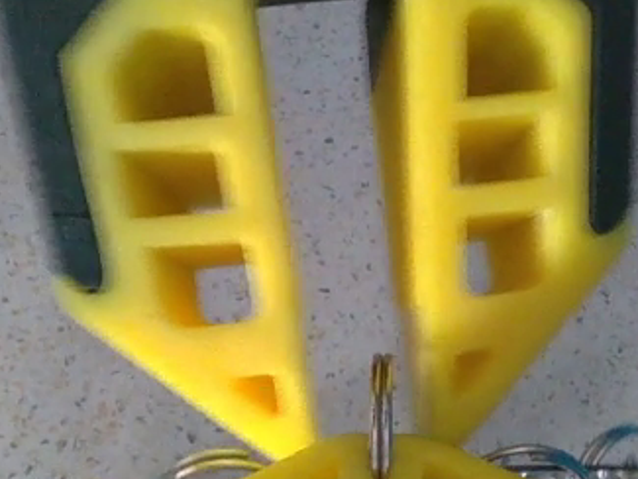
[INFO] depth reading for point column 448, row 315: 0.091 m
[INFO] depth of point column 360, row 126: 0.356 m
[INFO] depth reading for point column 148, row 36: 0.083 m
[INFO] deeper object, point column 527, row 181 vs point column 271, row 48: Point column 271, row 48
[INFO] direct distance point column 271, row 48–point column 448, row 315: 0.297 m
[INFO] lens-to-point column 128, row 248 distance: 0.087 m
